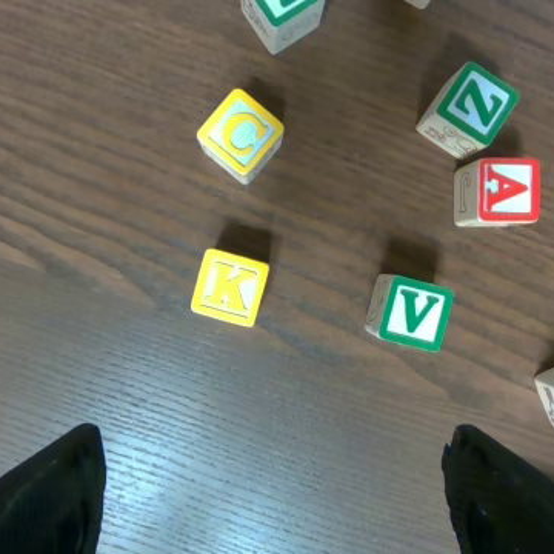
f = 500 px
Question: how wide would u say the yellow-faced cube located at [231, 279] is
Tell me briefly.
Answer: Close to 0.030 m.

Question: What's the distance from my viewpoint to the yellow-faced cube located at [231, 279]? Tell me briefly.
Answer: Somewhere near 0.228 m.

